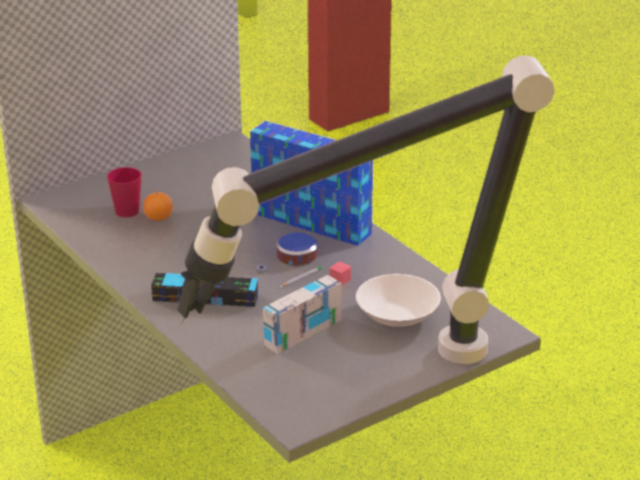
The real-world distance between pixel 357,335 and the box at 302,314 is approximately 0.12 m.
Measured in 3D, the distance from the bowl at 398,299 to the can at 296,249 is 0.25 m.
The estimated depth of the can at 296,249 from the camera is 3.01 m.
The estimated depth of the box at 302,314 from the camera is 2.75 m.
